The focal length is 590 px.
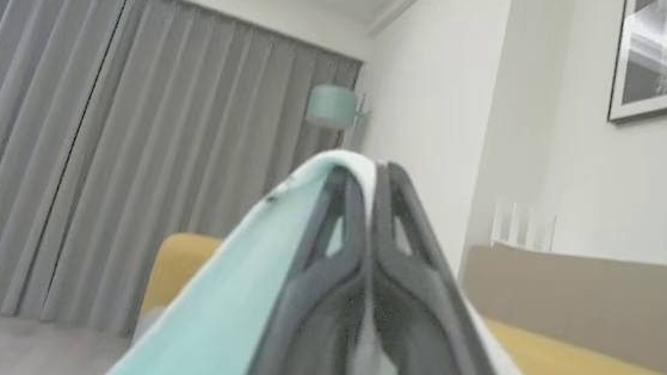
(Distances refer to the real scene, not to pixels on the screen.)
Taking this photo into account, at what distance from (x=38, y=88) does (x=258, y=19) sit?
1.349m

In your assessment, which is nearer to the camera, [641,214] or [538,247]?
[641,214]

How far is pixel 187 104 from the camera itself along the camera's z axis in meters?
3.616

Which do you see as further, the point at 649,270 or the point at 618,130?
the point at 618,130

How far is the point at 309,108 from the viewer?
11.059ft

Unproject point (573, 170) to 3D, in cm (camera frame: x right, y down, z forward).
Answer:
(82.7, -5.9, 196.7)

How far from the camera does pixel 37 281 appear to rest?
3.344 m

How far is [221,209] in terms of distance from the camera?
11.973 feet

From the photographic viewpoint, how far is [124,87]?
3513 mm

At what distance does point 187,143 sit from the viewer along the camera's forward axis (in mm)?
3610

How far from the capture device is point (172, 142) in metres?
3.585

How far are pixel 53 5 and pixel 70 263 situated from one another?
1507 mm

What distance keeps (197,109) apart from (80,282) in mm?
1192

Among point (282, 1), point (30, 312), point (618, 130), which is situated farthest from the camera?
point (282, 1)

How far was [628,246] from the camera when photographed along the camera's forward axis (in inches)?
65.41

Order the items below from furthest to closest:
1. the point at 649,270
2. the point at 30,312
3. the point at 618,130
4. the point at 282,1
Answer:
the point at 282,1 > the point at 30,312 > the point at 618,130 > the point at 649,270

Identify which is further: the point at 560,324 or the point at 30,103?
the point at 30,103

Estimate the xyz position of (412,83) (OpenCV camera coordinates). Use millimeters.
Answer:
(402, -530, 2906)

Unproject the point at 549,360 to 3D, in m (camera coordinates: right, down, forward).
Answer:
(0.404, 0.320, 1.095)

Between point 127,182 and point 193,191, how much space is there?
1.264ft

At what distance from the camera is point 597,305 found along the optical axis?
137.1 cm

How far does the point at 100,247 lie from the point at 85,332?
0.472 meters

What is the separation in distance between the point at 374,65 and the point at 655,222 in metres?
2.332
